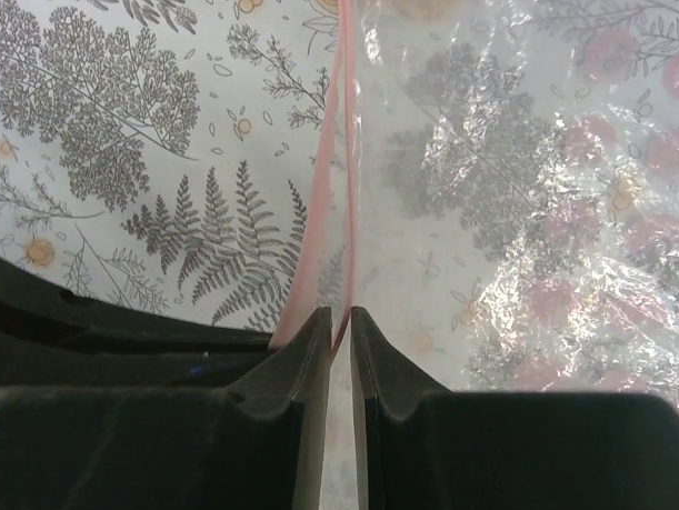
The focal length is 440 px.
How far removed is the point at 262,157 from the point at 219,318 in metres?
0.101

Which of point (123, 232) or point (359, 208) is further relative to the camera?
point (123, 232)

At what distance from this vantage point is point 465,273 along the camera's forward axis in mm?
237

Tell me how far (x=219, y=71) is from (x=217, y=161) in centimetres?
4.9

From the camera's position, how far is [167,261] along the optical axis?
267mm

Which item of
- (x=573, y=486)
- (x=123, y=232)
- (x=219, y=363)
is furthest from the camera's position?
(x=123, y=232)

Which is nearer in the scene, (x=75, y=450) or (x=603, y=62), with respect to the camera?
(x=75, y=450)

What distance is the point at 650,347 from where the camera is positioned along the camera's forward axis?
227mm

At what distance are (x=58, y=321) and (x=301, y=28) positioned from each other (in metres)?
0.189

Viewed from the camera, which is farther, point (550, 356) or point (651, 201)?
point (550, 356)

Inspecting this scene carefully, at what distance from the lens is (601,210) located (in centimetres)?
22.0

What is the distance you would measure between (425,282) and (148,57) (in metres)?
0.201

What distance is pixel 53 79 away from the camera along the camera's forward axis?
25.9cm

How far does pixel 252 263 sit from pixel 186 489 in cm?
22.2

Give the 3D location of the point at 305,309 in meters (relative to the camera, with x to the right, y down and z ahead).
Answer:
(-0.020, 0.032, 0.258)

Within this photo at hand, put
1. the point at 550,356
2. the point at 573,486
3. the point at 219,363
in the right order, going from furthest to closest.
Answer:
the point at 550,356
the point at 219,363
the point at 573,486

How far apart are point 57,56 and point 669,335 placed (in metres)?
0.375

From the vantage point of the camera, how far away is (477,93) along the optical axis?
22.1cm

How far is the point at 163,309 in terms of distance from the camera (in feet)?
0.897

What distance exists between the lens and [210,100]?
245 millimetres

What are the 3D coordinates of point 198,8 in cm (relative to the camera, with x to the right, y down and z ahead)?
(-7.7, -13.4, 23.7)

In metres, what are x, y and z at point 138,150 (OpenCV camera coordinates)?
(-0.119, -0.061, 0.258)

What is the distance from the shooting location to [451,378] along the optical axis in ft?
0.816
